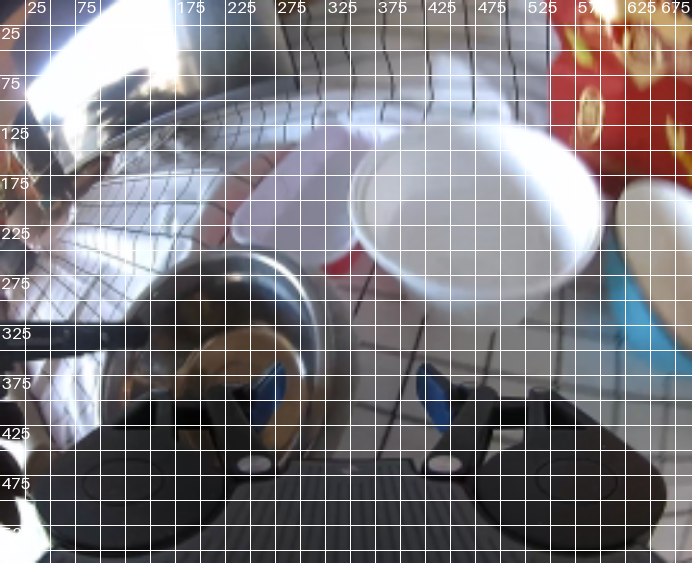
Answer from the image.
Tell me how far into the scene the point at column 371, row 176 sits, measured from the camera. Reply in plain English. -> Relative to the camera, the point at column 371, row 176 sits at a depth of 19.5 centimetres.
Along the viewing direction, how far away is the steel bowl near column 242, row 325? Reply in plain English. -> The estimated depth of the steel bowl near column 242, row 325 from the camera is 16.4 centimetres.
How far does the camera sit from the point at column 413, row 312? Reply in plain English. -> In this image, the depth of the point at column 413, row 312 is roughly 21.5 centimetres.
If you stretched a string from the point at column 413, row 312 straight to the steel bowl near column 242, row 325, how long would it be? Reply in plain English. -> As the crow flies, the point at column 413, row 312 to the steel bowl near column 242, row 325 is 11.2 centimetres.
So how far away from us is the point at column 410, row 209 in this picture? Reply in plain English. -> Along the camera's viewing axis, the point at column 410, row 209 is 21.7 centimetres out.
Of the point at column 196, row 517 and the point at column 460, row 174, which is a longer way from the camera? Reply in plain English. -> Ranking the point at column 196, row 517 and the point at column 460, row 174 by depth, the farther comes out as the point at column 460, row 174.
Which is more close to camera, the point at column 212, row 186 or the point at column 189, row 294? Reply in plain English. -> Between the point at column 189, row 294 and the point at column 212, row 186, the nearer to the camera turns out to be the point at column 189, row 294.
